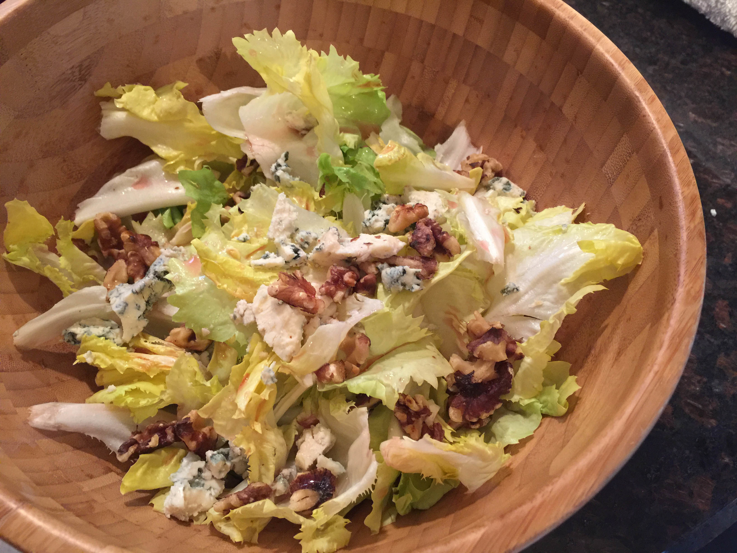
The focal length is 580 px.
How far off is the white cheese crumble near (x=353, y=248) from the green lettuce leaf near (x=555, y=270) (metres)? around 0.069 metres
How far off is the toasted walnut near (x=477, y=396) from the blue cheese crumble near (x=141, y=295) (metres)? around 0.121 metres
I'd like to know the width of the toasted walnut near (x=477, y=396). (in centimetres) around 1.8 centimetres
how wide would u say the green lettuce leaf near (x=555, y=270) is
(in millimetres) around 29 millimetres
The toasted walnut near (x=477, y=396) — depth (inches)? around 7.5 inches
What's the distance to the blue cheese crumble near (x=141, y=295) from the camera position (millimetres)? around 207 millimetres
